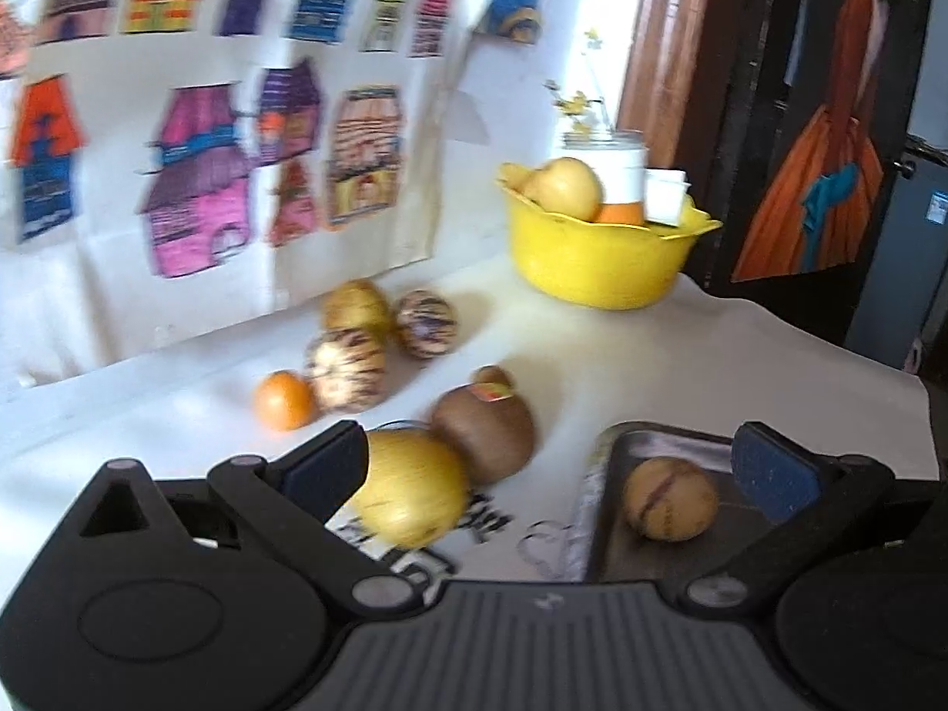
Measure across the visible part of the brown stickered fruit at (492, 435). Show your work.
Physical size ≈ 5.6 cm
Opposite edges: (458, 386), (519, 472)
Apparent size = √((519 − 458)² + (472 − 386)²) = 105 px
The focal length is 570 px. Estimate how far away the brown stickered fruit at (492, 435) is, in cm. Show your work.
Depth = focal length × physical size / apparent size = 570 × 5.6 / 105 = 30.4 cm
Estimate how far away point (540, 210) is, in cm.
47.5
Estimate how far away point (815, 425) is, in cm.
41.4
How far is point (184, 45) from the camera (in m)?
0.238
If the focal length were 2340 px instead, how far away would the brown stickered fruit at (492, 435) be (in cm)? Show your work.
Depth = focal length × physical size / apparent size = 2340 × 5.6 / 105 = 124.8 cm
